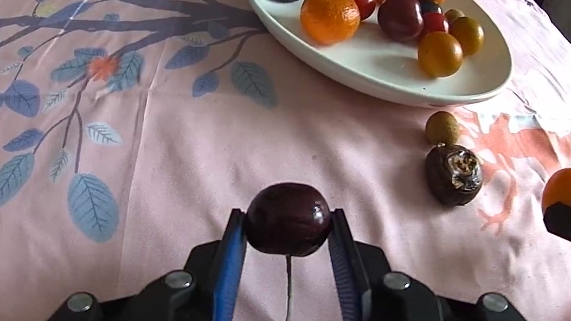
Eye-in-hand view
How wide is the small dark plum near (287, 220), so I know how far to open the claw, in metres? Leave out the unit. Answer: 0.029
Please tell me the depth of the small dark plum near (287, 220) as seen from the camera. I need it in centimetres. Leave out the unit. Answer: 10.8
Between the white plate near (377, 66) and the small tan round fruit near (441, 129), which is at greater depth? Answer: white plate
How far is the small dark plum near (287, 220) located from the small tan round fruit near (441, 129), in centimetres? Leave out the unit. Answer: 14.1
